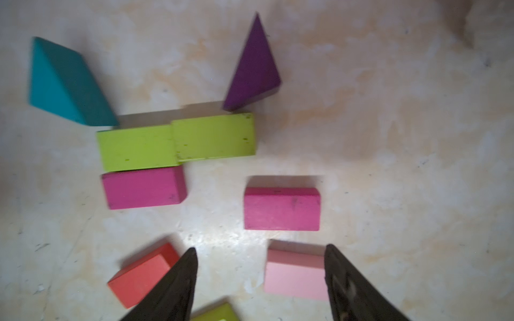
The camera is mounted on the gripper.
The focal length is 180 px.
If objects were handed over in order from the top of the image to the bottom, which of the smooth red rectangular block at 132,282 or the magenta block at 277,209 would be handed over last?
the smooth red rectangular block
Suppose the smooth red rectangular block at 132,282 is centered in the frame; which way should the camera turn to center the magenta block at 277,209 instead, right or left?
right
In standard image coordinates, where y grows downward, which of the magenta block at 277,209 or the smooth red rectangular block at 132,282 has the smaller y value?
the magenta block
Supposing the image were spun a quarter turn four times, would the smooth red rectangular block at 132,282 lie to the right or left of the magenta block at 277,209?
left
